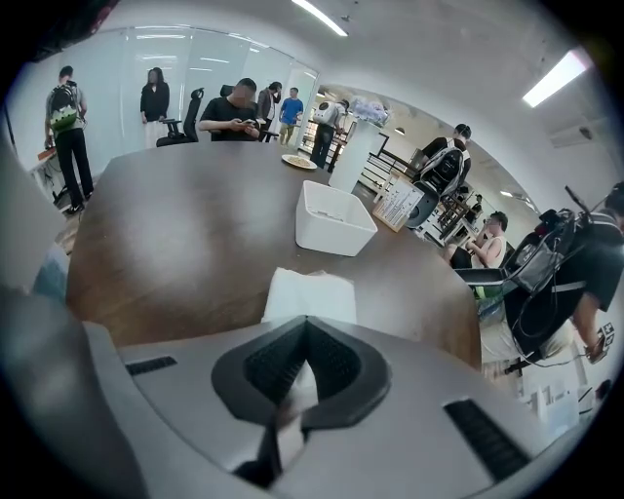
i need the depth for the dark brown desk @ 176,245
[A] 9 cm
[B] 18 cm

B

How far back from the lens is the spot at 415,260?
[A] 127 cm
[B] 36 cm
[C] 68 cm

B

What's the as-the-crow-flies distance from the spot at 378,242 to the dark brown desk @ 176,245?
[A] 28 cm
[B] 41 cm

B

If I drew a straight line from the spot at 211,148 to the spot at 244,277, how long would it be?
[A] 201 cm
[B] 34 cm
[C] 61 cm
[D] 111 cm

C

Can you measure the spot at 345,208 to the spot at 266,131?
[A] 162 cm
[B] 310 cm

A

